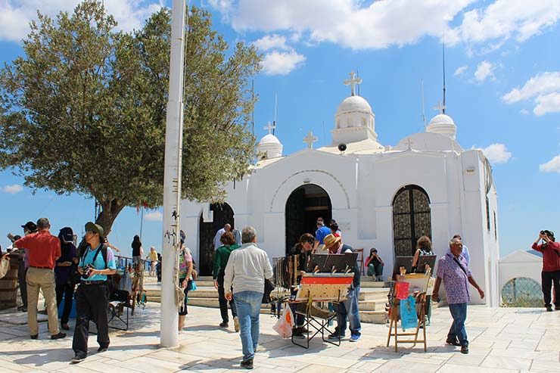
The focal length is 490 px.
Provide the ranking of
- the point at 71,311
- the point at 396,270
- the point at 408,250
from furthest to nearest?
the point at 408,250, the point at 71,311, the point at 396,270

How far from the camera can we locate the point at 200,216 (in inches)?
714

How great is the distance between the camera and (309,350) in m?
6.64

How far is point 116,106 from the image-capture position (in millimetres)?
8625

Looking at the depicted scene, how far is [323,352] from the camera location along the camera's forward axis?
6535 millimetres

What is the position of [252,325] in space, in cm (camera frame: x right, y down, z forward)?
(-34, 171, 598)

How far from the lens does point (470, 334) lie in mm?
8070

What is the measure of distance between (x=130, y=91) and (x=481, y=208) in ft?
35.4

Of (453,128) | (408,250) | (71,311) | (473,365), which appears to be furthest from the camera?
(453,128)

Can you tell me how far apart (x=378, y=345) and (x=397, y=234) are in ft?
29.2

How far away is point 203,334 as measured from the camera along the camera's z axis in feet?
25.7

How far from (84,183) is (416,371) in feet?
21.0

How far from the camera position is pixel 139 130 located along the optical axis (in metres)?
8.49

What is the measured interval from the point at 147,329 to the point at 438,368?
15.7 feet

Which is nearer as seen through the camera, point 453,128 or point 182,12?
point 182,12

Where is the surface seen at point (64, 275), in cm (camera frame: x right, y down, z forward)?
(-358, 147, 810)

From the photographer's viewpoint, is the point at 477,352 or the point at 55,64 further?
the point at 55,64

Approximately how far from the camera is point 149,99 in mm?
8844

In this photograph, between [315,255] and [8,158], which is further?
[8,158]

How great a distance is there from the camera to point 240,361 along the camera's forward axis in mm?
6000

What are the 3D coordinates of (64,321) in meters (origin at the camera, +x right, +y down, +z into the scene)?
(-3.51, 2.21, 7.95)

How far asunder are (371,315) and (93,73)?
7056 millimetres

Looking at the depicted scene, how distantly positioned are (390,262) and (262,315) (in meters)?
6.27
